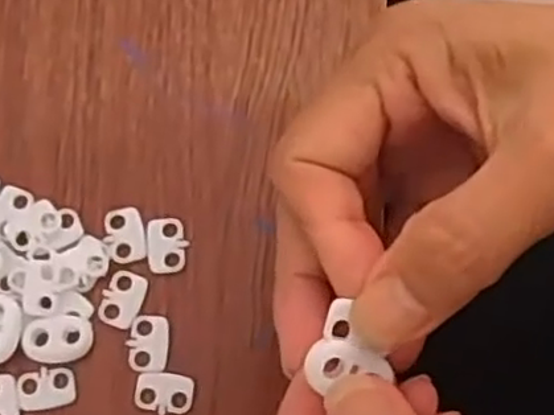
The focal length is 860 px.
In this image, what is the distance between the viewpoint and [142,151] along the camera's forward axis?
300 mm

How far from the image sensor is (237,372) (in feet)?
0.911

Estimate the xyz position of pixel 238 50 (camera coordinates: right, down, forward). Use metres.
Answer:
(-0.014, -0.055, 0.312)

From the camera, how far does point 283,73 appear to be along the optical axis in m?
0.309

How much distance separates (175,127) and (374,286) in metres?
0.125

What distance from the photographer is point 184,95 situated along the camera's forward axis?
30.7 cm

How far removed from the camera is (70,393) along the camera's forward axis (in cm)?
27.7

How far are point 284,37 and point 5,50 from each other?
0.328ft

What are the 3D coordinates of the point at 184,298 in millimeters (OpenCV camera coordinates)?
(-31, 30, 285)

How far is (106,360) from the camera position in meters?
0.279

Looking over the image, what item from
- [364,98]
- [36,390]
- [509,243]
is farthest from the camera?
[36,390]

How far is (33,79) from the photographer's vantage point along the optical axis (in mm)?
310

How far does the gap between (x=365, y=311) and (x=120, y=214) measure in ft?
0.391

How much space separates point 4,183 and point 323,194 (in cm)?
13.5

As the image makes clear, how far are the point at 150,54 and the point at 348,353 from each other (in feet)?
0.500

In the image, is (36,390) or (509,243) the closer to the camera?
(509,243)

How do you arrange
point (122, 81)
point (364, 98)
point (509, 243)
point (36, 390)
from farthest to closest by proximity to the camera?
point (122, 81) > point (36, 390) > point (364, 98) > point (509, 243)

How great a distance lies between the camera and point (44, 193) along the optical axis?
0.296 m

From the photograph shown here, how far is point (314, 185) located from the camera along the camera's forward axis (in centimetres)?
21.4

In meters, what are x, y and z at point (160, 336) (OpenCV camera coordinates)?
(-0.038, 0.043, 0.281)

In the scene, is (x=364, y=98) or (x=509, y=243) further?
(x=364, y=98)

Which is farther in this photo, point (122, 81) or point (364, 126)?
point (122, 81)
